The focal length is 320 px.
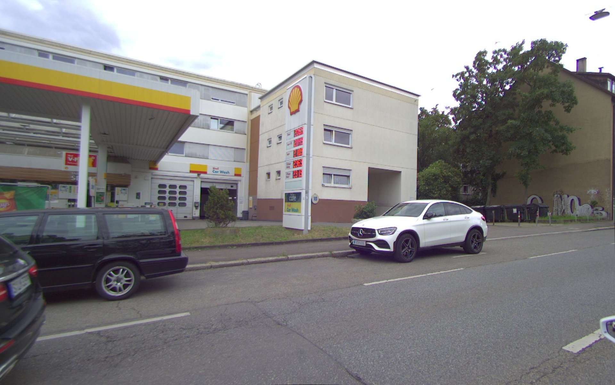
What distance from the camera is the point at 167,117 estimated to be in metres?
13.3

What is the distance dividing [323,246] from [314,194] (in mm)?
10909

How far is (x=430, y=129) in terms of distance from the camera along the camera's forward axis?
40.1 metres

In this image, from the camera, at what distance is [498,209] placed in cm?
2650

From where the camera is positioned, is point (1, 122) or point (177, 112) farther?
point (1, 122)

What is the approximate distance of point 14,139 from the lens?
65.6ft

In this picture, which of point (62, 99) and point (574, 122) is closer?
point (62, 99)

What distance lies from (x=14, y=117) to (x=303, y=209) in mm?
13960

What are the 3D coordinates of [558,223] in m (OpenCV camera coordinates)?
(15.64, 1.74, 19.81)

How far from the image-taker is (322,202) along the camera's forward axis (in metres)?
20.7

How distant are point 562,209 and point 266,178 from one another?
2651 cm

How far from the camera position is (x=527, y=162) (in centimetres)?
2698

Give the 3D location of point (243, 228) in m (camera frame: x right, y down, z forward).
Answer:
(-2.37, 1.17, 11.35)

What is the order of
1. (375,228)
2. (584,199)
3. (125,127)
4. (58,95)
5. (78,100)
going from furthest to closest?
(584,199) → (125,127) → (58,95) → (78,100) → (375,228)

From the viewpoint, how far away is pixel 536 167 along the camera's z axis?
3029 cm

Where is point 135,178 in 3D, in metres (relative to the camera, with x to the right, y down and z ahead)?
(-14.75, -1.36, 26.75)

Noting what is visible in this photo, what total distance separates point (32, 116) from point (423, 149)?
122ft

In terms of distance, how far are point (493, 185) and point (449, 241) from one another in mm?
28990

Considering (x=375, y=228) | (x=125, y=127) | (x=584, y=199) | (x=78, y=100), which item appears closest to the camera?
(x=375, y=228)

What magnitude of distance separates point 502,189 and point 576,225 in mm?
14889

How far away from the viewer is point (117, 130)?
15922 mm

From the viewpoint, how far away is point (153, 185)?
27489mm

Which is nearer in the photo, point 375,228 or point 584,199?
point 375,228
